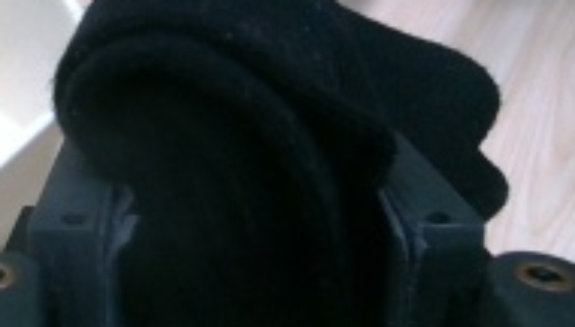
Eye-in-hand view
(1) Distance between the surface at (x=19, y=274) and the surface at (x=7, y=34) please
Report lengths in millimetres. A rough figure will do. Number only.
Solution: 128
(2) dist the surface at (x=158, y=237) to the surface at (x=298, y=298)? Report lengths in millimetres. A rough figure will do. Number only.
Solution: 19
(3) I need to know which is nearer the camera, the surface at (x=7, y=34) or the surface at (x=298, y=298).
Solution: surface at (x=298, y=298)
